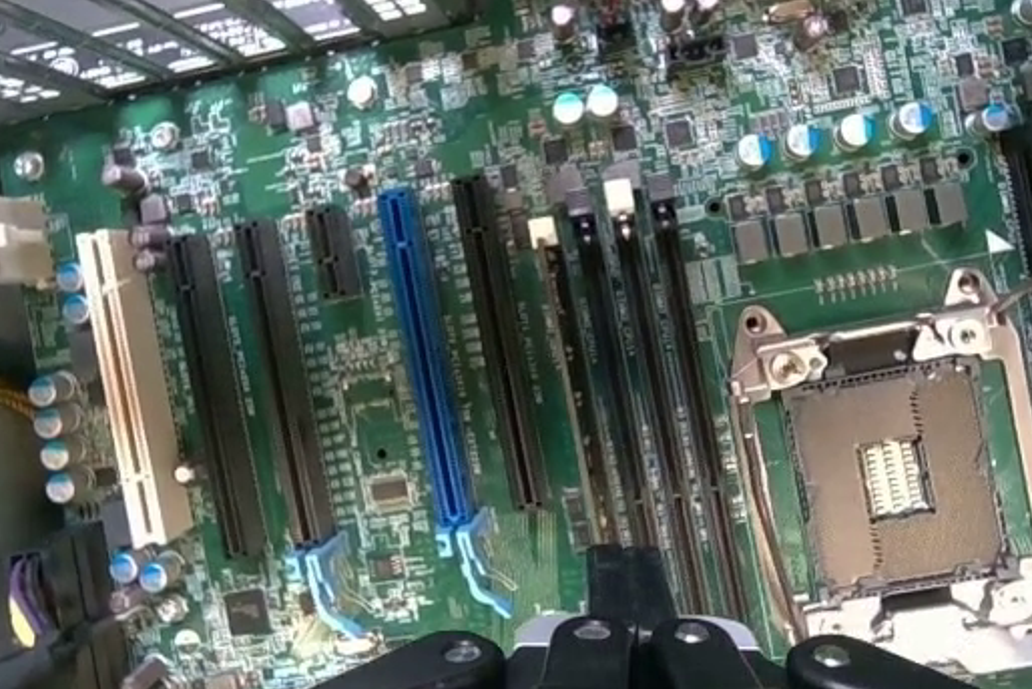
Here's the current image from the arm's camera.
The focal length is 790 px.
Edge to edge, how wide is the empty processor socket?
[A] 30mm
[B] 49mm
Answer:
[B]
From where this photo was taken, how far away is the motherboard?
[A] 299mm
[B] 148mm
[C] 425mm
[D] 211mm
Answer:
[D]
